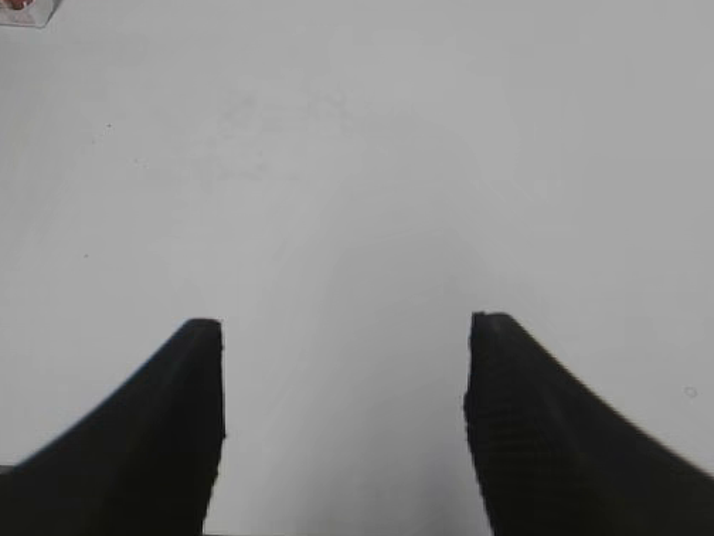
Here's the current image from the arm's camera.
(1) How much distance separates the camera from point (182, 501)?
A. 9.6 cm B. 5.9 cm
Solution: A. 9.6 cm
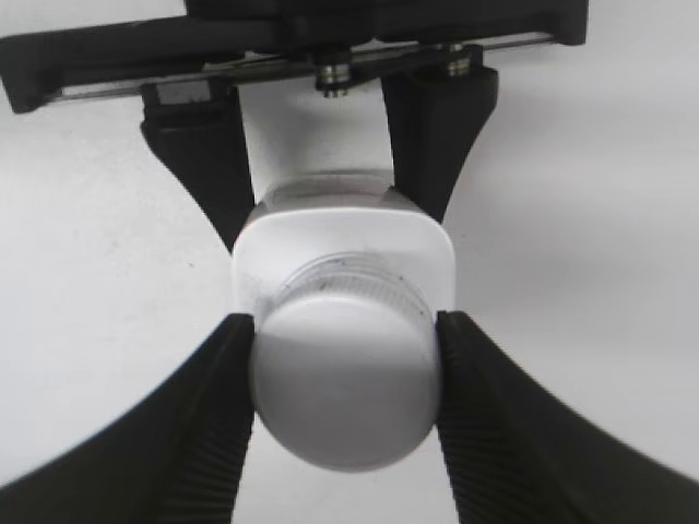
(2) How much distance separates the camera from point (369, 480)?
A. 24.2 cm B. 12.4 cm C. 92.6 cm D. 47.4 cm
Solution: A. 24.2 cm
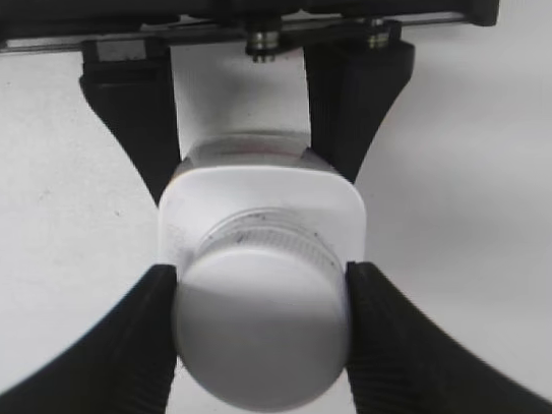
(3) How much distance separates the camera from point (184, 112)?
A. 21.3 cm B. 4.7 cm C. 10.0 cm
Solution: A. 21.3 cm
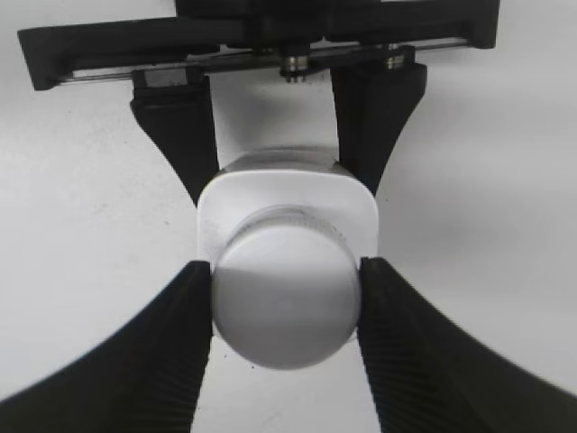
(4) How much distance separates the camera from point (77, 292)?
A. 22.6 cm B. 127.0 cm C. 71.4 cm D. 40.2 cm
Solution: A. 22.6 cm
